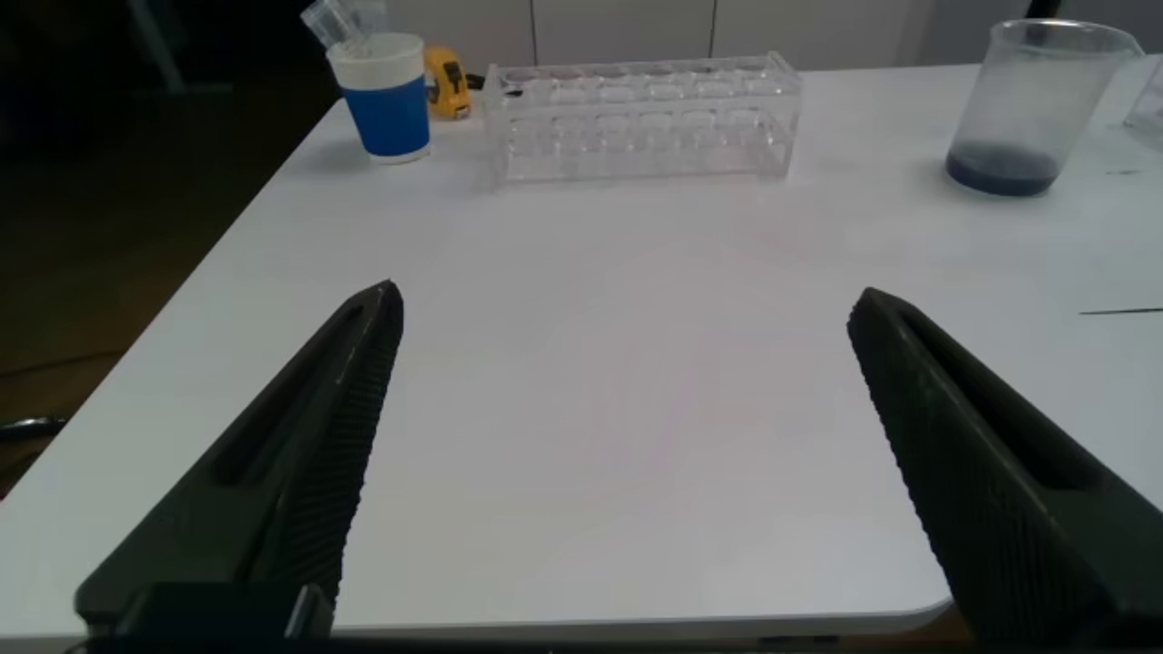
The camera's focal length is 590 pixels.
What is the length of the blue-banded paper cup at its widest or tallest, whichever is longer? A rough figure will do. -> 11 cm
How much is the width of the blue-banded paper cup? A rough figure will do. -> 6 cm
